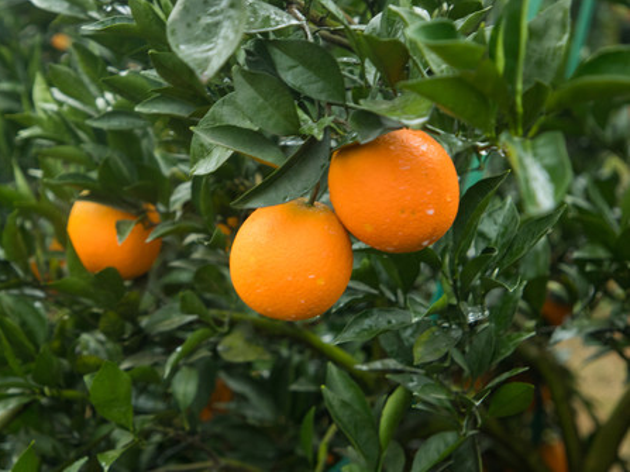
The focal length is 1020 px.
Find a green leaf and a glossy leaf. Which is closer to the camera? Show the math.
Green leaf: at (513, 44), depth ≈ 48.9 cm
Glossy leaf: at (289, 176), depth ≈ 56.9 cm
Compare the depths: 48.9 < 56.9
Closer: green leaf
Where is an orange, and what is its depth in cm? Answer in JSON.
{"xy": [395, 190], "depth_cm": 55.8}
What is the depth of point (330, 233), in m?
0.594
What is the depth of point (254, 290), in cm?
59.9
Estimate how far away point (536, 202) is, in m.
0.443
